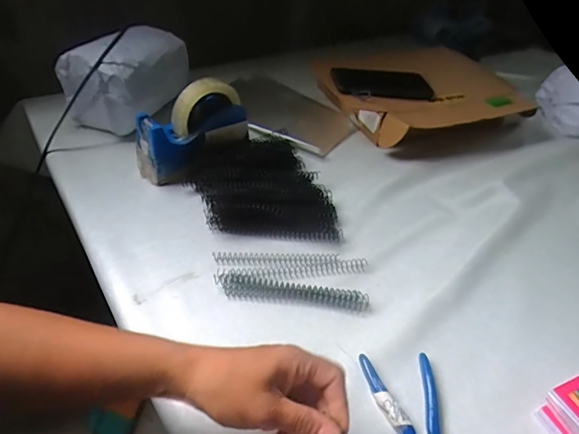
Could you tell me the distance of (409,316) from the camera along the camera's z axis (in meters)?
0.487

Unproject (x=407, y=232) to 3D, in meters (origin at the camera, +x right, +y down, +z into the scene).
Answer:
(0.161, 0.021, 0.590)

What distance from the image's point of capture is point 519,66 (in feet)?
3.427

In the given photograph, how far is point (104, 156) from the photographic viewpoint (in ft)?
2.121

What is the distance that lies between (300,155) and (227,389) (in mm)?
433

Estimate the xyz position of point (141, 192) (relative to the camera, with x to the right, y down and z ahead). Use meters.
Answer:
(-0.204, -0.034, 0.595)

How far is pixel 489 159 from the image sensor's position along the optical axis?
731 millimetres

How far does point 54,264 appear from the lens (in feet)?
3.602

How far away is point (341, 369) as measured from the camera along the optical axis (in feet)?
1.084

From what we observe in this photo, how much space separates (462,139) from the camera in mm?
764

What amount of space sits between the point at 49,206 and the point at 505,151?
958 mm

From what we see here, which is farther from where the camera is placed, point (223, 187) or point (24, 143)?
point (24, 143)

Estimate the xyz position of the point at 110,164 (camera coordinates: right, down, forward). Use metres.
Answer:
(-0.262, -0.077, 0.633)

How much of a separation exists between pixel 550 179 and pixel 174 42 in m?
0.655

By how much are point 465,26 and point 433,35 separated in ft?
0.259

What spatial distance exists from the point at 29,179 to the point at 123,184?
448mm

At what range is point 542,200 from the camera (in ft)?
2.200

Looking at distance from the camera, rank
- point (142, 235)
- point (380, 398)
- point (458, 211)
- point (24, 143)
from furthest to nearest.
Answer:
point (24, 143)
point (458, 211)
point (142, 235)
point (380, 398)

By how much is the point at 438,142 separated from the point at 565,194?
0.705ft

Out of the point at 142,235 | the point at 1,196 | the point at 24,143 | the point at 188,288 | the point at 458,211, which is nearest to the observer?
the point at 188,288

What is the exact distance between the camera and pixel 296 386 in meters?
0.323

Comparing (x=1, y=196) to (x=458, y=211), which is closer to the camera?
(x=458, y=211)

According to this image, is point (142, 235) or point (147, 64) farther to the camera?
point (147, 64)
